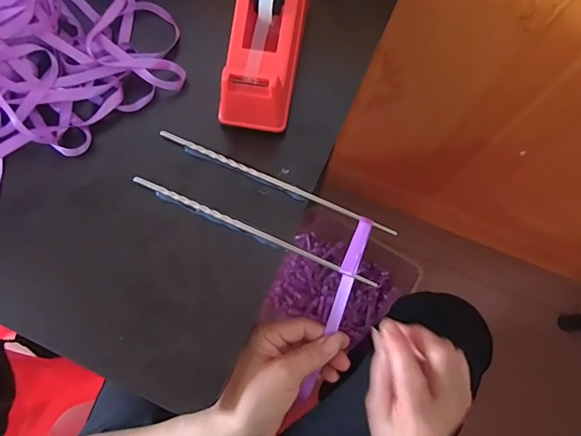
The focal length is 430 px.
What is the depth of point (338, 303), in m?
0.36
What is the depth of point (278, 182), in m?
0.38
